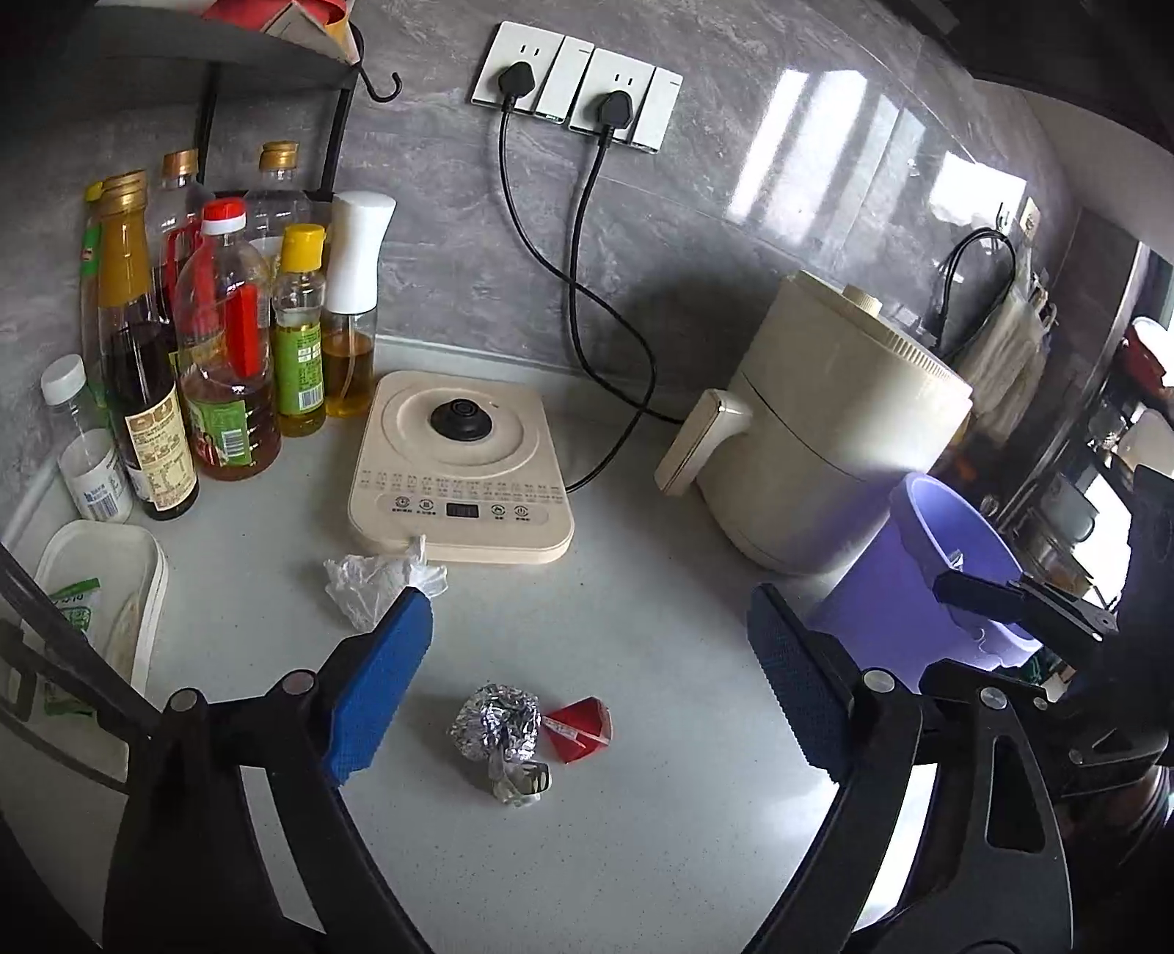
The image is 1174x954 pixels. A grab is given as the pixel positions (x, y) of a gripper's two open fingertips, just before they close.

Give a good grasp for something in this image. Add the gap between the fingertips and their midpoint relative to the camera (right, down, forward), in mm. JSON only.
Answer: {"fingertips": [[449, 787], [564, 708]], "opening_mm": 86, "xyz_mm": [-42, 155, 215]}

